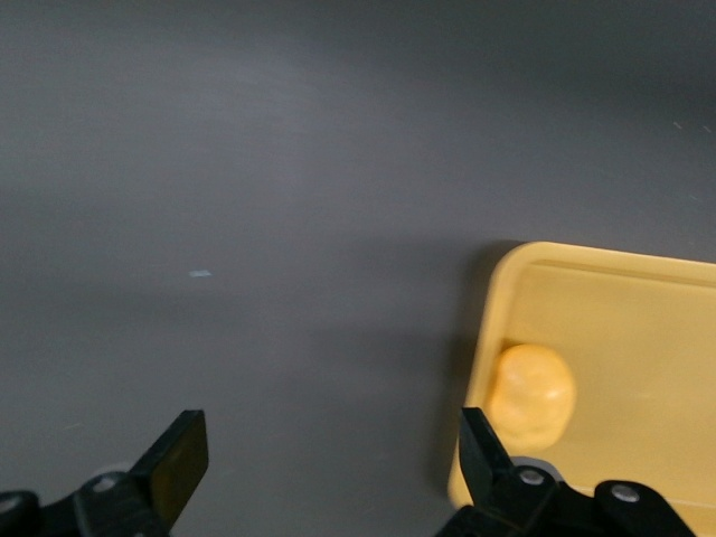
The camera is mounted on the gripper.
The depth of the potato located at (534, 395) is 34.7cm.
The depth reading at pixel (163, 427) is 42.2cm.
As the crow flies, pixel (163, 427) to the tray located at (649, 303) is 46.2cm.
